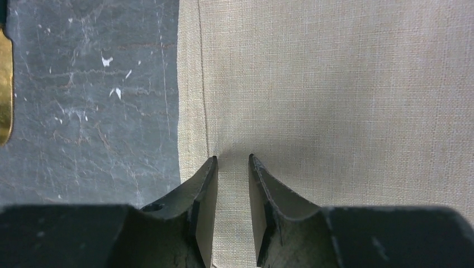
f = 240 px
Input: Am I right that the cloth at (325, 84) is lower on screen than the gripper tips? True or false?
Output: False
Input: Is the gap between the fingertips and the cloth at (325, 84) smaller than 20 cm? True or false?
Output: True
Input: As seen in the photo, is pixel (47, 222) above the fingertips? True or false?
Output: False
